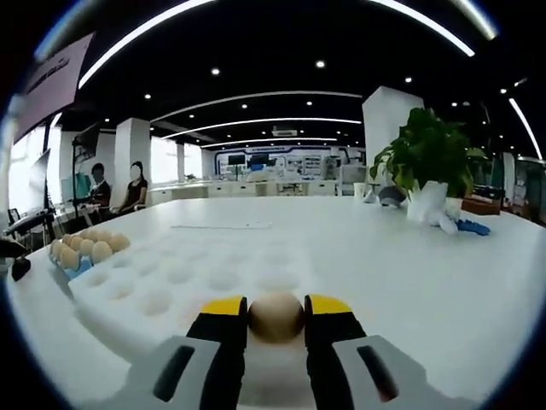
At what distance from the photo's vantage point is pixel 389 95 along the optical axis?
2331 millimetres

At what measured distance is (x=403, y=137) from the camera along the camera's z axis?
1.352 feet

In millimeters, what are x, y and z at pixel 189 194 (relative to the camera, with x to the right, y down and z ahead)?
(-1725, -352, 3302)

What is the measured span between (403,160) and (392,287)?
363 mm

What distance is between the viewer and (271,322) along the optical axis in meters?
0.087

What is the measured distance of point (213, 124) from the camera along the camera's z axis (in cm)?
510.2

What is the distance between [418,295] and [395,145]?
1.551 feet

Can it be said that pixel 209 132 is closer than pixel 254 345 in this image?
No

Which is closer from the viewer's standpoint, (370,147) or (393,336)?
(393,336)

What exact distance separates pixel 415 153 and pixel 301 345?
0.484 metres

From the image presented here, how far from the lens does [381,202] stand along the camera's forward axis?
0.676m

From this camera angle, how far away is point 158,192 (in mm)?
2914

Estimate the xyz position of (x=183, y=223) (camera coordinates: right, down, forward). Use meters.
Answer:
(-0.286, 0.035, 0.506)

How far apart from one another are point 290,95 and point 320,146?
7.333ft

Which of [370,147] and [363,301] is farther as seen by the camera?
[370,147]

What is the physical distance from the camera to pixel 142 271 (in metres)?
0.164

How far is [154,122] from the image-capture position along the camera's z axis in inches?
157.24
